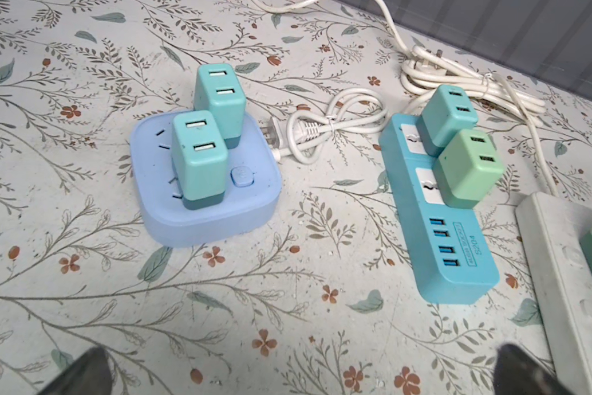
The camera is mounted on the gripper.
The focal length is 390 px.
1. In this view, are the fingertips located to the right of the blue power strip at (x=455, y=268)?
No
2. Down or up in the picture: which way must the blue power strip go to end up at the green plug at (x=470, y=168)?
up
3. Which sideways direction is toward the green plug for the gripper, left or right?
right
